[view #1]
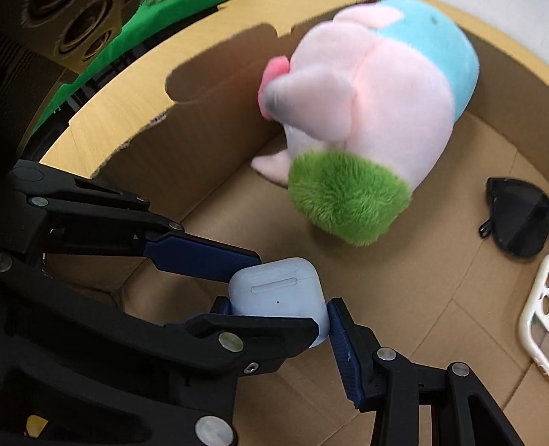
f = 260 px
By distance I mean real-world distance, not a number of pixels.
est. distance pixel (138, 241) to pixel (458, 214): 18.7 centimetres.
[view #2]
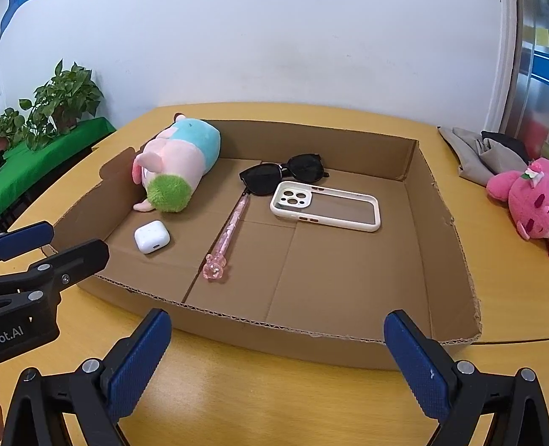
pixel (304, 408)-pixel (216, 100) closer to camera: Pixel (304, 408).
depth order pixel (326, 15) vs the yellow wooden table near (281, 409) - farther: Pixel (326, 15).
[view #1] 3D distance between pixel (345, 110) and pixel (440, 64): 7.2 centimetres.
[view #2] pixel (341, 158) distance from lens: 42.9 centimetres.
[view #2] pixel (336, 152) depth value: 42.4 centimetres.
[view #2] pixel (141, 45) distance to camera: 77.0 centimetres.
